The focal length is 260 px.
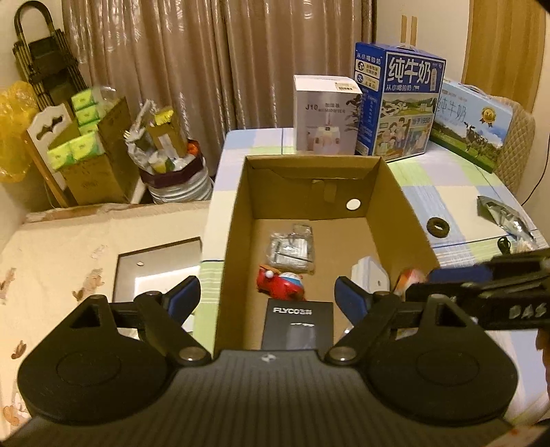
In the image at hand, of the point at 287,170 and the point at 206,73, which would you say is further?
the point at 206,73

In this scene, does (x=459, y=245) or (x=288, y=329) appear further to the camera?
(x=459, y=245)

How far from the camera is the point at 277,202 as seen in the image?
427 mm

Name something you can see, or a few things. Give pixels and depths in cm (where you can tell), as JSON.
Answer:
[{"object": "dark ring", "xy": [438, 227]}, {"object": "clear packet", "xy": [292, 247]}, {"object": "foil bag", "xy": [505, 216]}, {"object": "black FLYCO shaver box", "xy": [297, 325], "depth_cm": 26.6}, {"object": "humidifier box", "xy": [325, 113], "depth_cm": 48.0}, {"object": "red toy", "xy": [280, 285], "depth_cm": 30.9}]

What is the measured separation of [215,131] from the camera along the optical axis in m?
1.610

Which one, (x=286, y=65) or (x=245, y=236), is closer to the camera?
(x=245, y=236)

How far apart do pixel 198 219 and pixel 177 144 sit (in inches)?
14.94

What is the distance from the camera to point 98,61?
3.786 feet

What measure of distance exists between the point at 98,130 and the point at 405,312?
40.74 inches

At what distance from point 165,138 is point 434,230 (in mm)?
983

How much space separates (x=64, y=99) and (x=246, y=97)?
118.3cm

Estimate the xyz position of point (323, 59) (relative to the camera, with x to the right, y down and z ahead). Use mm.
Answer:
(318, -907, 1251)

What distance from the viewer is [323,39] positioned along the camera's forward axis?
116.3 cm

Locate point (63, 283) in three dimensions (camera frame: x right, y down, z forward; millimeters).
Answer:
(-728, 233, 672)

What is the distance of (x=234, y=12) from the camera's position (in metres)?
1.044

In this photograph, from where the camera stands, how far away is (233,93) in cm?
139.5

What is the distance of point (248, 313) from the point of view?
32.3 cm

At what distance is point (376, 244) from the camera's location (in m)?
0.393
